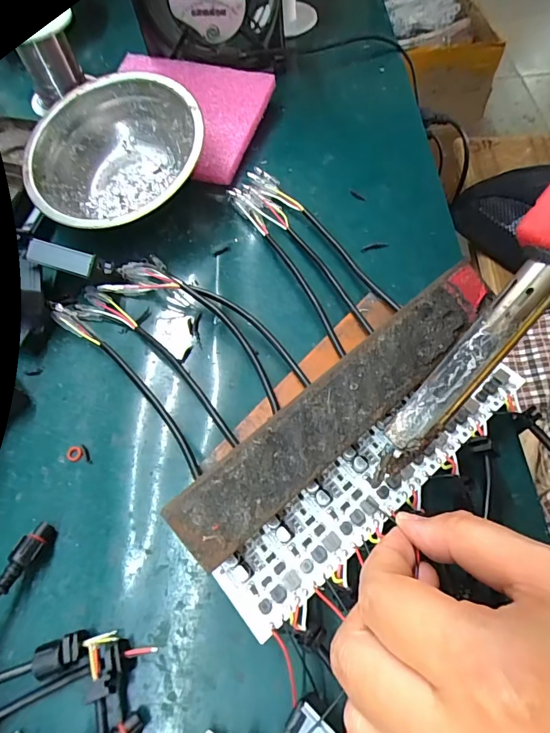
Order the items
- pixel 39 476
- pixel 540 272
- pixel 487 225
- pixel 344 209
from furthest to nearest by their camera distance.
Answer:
pixel 487 225 → pixel 344 209 → pixel 39 476 → pixel 540 272

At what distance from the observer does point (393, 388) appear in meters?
0.198

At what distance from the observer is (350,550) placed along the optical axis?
186mm

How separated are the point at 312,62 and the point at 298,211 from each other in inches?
7.18

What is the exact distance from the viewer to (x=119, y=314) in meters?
0.270

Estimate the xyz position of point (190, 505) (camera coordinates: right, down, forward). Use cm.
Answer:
(-3.5, 5.7, 17.2)

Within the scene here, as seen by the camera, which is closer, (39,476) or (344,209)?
(39,476)

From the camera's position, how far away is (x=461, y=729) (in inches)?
4.19

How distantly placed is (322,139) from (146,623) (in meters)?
0.352

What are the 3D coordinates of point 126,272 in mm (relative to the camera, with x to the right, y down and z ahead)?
(-97, -62, 277)

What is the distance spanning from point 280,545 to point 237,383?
0.095 meters

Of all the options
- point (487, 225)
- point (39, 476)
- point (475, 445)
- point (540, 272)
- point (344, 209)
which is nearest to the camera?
point (540, 272)

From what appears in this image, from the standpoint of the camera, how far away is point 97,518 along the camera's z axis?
0.220 metres

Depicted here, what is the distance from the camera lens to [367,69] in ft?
1.264

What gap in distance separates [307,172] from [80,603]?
31.5 centimetres

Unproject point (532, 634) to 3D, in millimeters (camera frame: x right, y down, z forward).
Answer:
(67, 69, 109)

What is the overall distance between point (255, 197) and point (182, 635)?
0.271 meters

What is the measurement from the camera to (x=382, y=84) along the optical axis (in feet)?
1.214

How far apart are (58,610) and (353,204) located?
0.302 metres

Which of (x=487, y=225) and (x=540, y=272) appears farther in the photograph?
(x=487, y=225)

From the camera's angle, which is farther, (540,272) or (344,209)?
(344,209)

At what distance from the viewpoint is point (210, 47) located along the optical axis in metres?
0.364

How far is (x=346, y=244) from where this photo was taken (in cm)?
28.9
